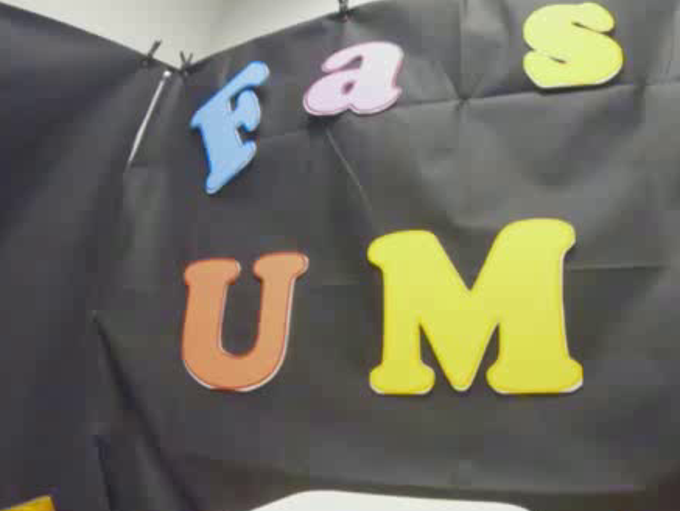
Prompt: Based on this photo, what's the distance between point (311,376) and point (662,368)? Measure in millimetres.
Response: 586 mm

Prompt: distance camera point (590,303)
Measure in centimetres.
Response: 65.1 cm

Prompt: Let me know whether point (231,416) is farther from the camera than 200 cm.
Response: No

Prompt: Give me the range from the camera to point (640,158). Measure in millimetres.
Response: 674 mm

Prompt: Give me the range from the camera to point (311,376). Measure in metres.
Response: 0.862 m

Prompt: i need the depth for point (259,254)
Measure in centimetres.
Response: 100.4 cm

